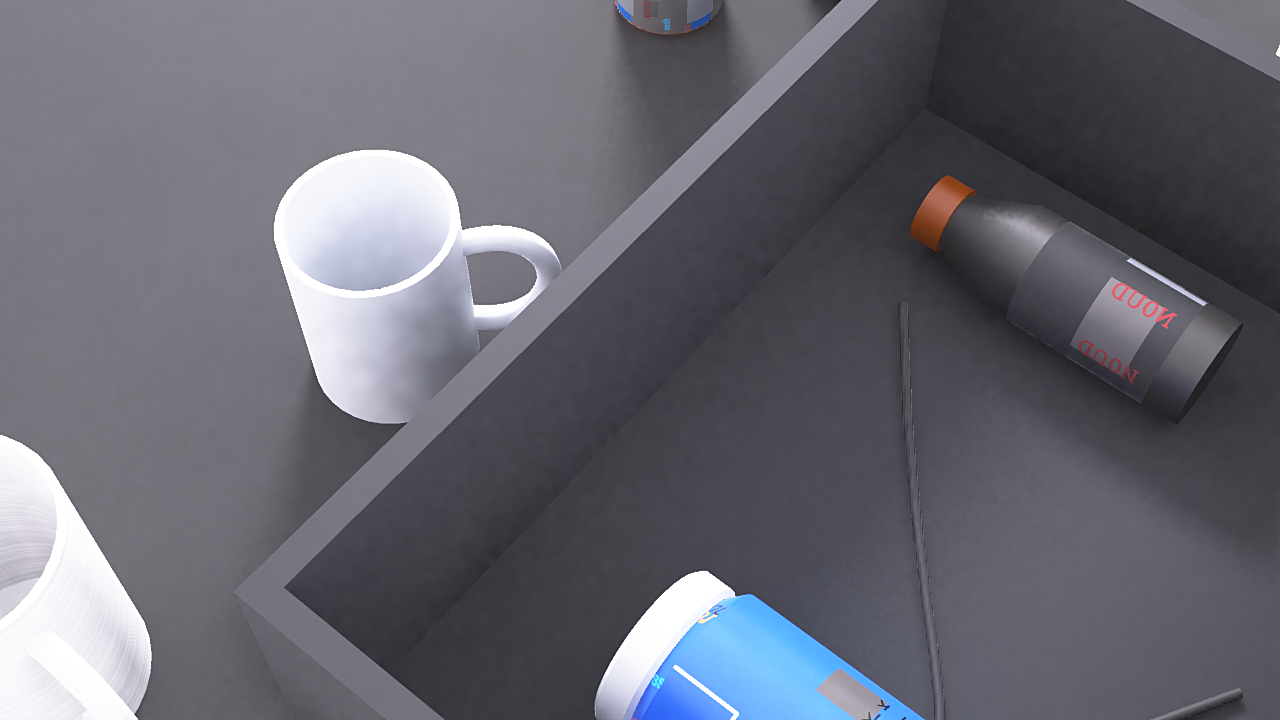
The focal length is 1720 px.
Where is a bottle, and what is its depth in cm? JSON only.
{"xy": [1080, 296], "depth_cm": 67.6}
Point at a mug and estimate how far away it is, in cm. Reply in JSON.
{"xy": [382, 245], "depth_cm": 71.0}
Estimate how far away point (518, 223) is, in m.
0.757
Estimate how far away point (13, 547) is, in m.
0.639
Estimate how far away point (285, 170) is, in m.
0.774
